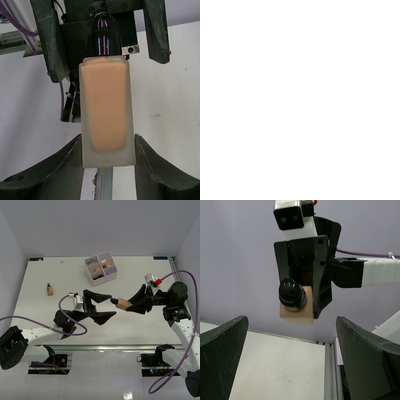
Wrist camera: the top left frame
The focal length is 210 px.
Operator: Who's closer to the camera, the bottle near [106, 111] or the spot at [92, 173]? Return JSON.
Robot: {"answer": "bottle near [106, 111]"}
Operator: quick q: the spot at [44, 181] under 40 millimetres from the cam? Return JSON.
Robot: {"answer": false}
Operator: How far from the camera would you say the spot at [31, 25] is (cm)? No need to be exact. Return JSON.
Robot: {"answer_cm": 84}
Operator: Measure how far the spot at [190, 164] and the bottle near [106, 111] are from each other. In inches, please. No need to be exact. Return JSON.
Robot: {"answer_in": 14}
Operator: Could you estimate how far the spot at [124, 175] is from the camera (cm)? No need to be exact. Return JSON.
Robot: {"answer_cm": 45}
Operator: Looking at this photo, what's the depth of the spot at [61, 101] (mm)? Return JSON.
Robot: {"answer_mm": 671}
